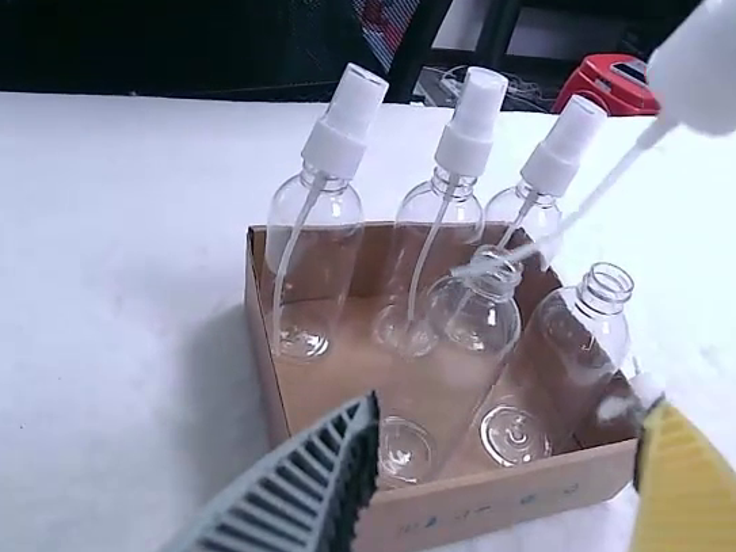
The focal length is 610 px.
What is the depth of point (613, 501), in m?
0.309
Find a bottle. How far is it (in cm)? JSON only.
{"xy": [316, 216], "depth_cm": 26.8}
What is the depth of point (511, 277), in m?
0.231
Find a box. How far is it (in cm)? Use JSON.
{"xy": [479, 497], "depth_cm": 24.2}
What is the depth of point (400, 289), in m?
0.330
